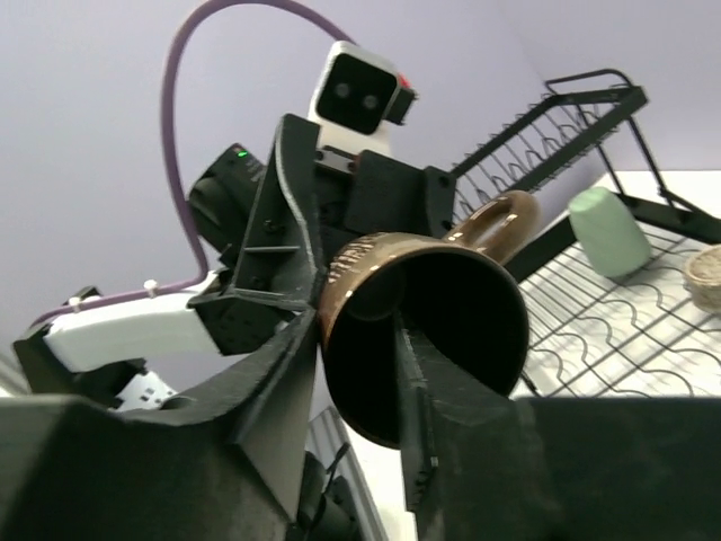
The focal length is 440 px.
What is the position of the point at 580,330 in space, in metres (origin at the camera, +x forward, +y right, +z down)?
(0.566, 0.271, 0.081)

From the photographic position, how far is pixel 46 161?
0.655m

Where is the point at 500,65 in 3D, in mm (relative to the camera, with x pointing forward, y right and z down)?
(812, 242, -372)

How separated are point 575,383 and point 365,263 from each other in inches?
18.28

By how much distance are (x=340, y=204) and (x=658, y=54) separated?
59.6 cm

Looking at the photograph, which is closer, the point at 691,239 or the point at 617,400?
the point at 617,400

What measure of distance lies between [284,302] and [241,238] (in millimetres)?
149

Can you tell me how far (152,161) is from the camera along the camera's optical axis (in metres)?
0.693

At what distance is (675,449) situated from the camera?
3.2 centimetres

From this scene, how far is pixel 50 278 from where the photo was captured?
0.688 meters

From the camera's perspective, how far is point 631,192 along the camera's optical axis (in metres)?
0.769

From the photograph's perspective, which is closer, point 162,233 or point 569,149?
point 569,149

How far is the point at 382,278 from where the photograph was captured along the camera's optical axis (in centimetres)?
16.6

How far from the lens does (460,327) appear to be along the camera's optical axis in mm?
167

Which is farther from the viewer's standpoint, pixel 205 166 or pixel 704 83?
pixel 205 166

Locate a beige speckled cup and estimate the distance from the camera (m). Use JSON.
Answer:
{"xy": [705, 273], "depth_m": 0.449}

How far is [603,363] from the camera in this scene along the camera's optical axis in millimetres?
503

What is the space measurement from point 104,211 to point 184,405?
73.2 cm

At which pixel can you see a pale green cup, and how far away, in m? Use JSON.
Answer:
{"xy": [608, 232], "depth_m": 0.562}
